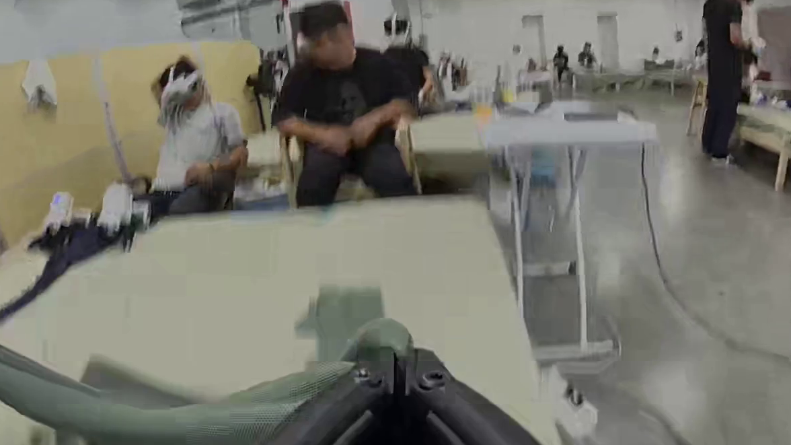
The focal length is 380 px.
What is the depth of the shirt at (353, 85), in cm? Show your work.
True size ~ 52.8 cm
Edges: (275, 105), (401, 74)
Size in pixels = sqrt((401 - 275)**2 + (105 - 74)**2) = 130 px
Distance = focal length * true size / size in pixels = 380 * 52.8 / 130 = 154.3 cm
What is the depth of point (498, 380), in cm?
43.0
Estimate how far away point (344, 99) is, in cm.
145.7
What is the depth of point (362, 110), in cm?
146.2
